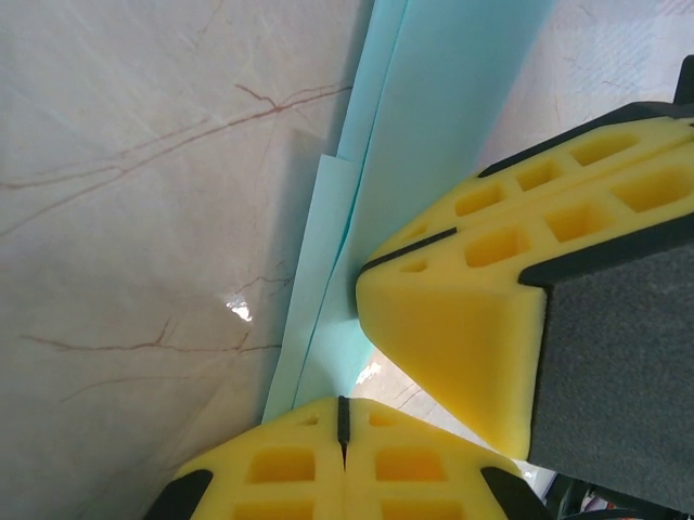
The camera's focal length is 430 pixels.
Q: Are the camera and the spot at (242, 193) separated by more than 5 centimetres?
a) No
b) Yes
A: b
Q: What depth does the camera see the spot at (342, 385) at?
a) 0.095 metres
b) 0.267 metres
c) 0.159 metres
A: a
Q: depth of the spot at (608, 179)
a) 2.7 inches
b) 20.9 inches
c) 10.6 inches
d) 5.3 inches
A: a
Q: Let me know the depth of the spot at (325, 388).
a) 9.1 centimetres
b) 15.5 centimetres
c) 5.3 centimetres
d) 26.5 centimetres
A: a
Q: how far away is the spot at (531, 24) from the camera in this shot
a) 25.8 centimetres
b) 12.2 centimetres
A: b
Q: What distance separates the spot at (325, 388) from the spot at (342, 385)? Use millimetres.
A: 5 millimetres.
